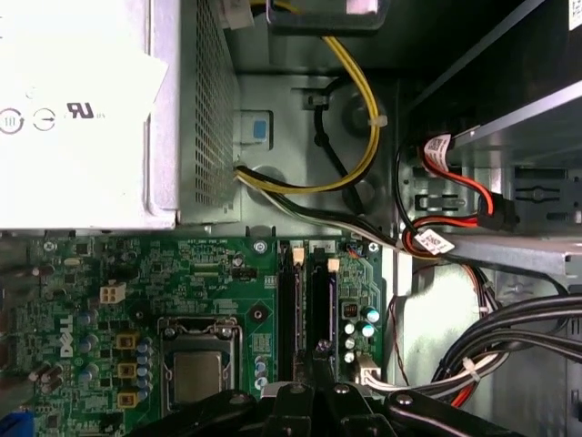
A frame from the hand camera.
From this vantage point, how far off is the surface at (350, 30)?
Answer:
94 mm
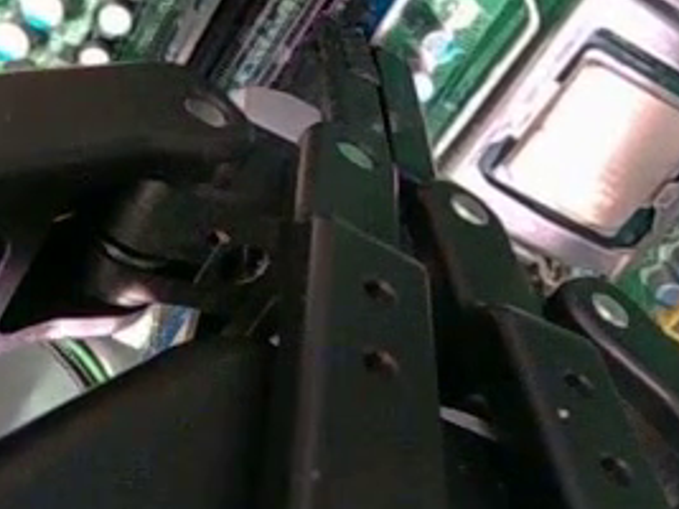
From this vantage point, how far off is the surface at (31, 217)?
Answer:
99 mm
